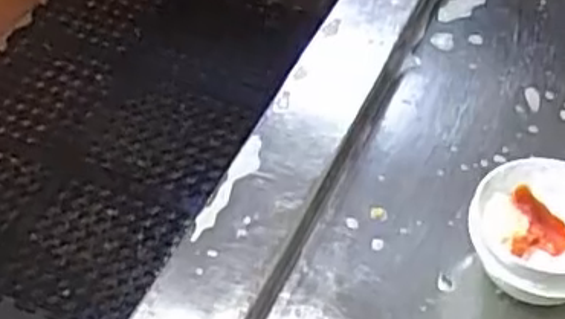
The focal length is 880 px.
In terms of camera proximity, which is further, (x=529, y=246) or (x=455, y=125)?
(x=455, y=125)

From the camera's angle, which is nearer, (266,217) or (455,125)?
(266,217)

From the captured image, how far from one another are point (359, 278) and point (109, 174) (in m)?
1.281

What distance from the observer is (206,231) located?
25.95 inches

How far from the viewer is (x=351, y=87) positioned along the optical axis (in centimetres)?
85.8

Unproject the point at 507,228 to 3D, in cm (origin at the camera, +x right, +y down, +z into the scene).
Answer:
(16.7, 5.1, 63.7)

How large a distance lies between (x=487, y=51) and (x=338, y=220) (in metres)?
0.251

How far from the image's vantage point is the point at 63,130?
6.564 ft

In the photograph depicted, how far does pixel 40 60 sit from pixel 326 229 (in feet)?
5.277

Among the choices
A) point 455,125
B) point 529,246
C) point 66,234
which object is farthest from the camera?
point 66,234

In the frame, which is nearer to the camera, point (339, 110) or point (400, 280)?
point (400, 280)

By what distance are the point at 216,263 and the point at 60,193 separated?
1264 mm

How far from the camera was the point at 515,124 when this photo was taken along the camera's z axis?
74.8cm

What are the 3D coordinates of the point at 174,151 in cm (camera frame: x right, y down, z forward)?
(-22.3, -1.6, 187.1)

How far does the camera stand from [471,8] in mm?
855

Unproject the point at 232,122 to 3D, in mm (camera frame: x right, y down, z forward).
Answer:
(-106, -80, 1930)

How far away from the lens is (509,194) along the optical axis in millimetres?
651

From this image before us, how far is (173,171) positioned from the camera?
6.020ft

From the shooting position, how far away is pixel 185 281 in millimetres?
627

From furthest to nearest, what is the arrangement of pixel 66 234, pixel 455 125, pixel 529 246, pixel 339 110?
pixel 66 234 → pixel 339 110 → pixel 455 125 → pixel 529 246

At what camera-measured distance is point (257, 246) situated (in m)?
0.642

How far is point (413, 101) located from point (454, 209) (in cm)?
13.3

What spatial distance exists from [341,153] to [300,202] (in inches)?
2.78
